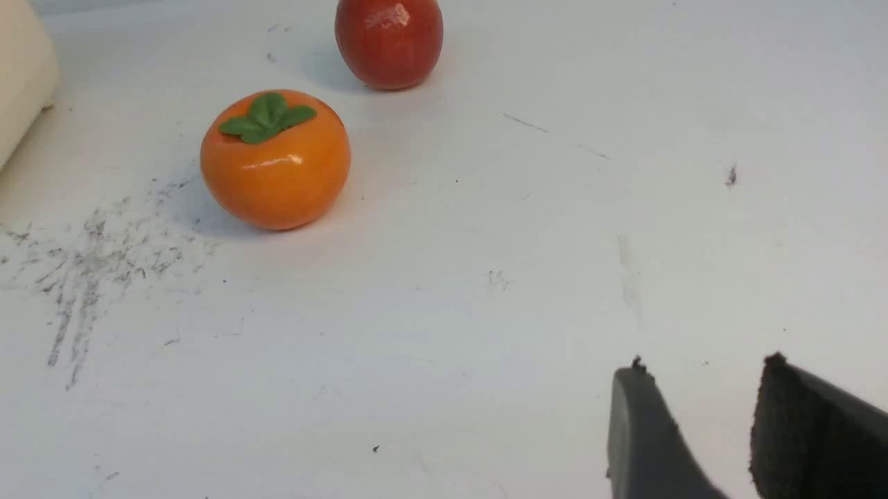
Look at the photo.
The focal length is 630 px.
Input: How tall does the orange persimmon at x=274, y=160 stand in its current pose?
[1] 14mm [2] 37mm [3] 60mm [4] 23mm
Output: [3] 60mm
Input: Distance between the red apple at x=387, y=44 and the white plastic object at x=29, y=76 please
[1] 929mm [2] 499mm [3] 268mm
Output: [3] 268mm
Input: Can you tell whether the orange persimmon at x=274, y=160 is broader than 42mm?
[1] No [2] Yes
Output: [2] Yes
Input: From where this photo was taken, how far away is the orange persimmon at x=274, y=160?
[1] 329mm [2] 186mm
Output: [1] 329mm
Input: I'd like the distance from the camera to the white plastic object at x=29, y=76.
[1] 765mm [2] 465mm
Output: [2] 465mm
